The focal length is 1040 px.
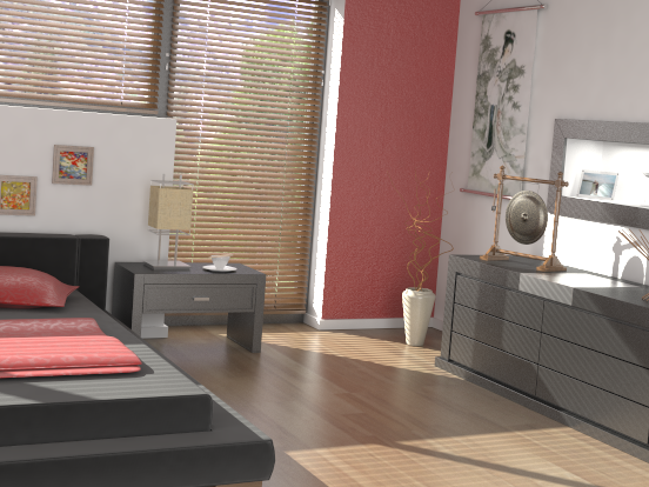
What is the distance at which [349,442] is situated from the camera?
4.13 m

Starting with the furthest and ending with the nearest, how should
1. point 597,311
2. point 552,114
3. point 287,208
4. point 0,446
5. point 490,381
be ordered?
point 287,208, point 552,114, point 490,381, point 597,311, point 0,446

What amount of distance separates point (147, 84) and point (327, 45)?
113 cm

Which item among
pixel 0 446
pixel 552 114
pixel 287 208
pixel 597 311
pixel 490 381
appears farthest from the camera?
pixel 287 208

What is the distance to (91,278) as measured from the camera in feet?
17.9

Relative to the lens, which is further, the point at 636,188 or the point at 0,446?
the point at 636,188

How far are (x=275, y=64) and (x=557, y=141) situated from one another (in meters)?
1.76

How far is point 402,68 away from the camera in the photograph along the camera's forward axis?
6.37 metres

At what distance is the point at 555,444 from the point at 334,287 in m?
2.35

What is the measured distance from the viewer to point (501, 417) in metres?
4.64

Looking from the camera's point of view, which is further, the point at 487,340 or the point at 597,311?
the point at 487,340

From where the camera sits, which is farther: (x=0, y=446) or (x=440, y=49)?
(x=440, y=49)

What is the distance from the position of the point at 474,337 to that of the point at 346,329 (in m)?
1.30

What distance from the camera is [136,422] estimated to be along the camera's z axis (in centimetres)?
343

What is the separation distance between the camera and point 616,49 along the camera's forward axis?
5.14 meters

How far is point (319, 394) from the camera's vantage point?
15.9 ft

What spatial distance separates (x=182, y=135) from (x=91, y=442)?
9.68 feet

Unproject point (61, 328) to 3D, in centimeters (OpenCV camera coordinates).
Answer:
(-104, 34, 427)

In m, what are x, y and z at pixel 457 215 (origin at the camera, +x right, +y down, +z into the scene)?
(0.83, -0.17, 6.46)

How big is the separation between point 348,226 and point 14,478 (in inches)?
137

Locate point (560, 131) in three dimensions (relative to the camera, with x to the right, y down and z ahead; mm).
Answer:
(1267, -604, 5515)

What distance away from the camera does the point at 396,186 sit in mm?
6463

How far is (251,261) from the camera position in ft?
20.7
